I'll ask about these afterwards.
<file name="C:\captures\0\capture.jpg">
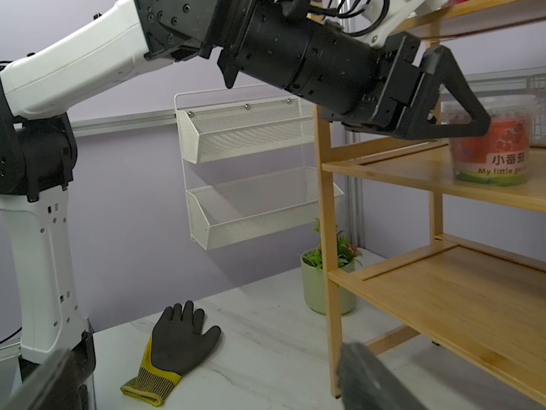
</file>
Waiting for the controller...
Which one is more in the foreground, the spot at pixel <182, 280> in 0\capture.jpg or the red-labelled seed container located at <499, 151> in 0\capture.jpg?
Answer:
The red-labelled seed container located at <499, 151> in 0\capture.jpg
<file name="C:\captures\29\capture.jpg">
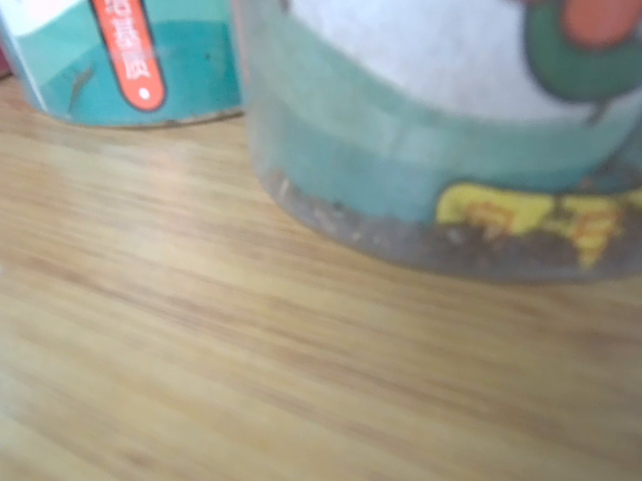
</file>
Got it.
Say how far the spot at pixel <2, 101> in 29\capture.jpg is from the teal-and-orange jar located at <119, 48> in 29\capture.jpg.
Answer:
5.1cm
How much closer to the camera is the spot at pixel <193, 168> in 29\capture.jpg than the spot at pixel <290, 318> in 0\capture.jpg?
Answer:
68.3cm
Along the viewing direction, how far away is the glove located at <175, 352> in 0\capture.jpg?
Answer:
64.3cm
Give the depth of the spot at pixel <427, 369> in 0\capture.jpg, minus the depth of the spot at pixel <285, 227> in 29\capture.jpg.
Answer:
56.8cm
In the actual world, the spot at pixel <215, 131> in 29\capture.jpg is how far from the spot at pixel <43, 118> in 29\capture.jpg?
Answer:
4.4cm
